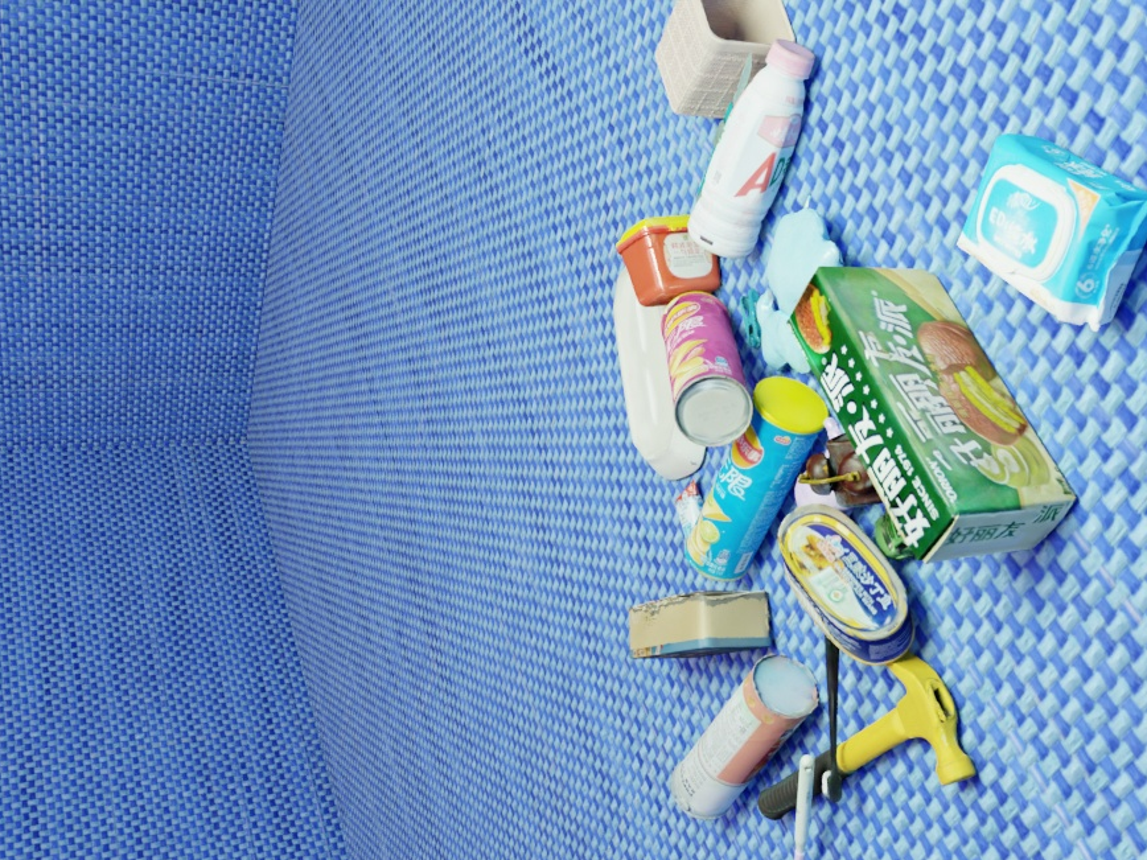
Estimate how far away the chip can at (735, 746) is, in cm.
118.8
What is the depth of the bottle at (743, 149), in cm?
111.1
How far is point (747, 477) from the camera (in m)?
1.107
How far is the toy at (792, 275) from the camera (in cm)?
108.0
